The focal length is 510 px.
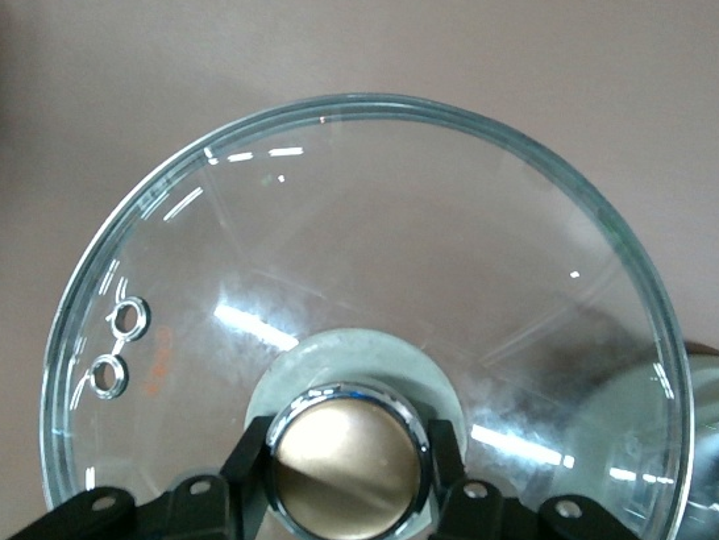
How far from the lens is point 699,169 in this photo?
1.467 ft

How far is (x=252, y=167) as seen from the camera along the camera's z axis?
0.212m

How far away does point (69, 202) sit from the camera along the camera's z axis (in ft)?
1.675

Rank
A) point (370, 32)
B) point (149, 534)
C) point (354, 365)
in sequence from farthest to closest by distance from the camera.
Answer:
point (370, 32) → point (354, 365) → point (149, 534)

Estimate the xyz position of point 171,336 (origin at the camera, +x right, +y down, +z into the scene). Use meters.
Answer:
(-0.074, 0.026, 0.204)

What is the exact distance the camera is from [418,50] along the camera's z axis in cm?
45.3

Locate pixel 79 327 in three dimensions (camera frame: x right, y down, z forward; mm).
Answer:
(-108, 22, 201)

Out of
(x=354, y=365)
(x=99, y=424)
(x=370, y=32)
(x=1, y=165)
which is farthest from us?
(x=1, y=165)

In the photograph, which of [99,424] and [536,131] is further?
[536,131]

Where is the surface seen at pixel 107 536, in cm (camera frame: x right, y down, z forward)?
(-5.0, 5.3, 10.3)

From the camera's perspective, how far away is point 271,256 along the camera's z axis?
21.6cm

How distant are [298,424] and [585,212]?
13.6cm

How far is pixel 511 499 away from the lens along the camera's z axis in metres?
0.119

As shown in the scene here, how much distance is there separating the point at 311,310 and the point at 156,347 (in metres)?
0.062

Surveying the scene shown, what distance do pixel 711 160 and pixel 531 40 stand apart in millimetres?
197

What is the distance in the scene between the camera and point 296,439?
0.446 ft

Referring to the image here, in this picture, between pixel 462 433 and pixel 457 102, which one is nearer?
pixel 462 433

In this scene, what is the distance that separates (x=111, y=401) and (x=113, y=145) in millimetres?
365

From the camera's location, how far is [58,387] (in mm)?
198

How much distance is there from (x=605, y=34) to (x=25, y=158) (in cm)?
55.2

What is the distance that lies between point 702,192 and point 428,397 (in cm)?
43.1

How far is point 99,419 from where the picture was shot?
0.201 m
